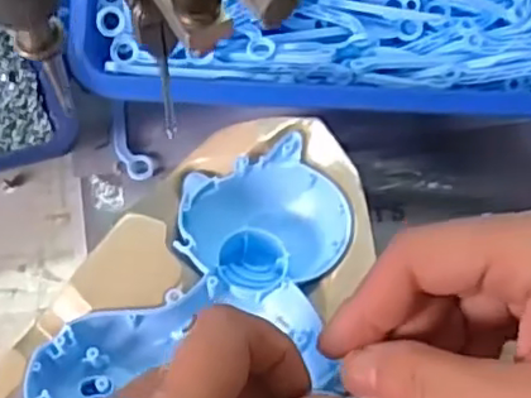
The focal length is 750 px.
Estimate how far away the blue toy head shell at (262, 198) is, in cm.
33.4
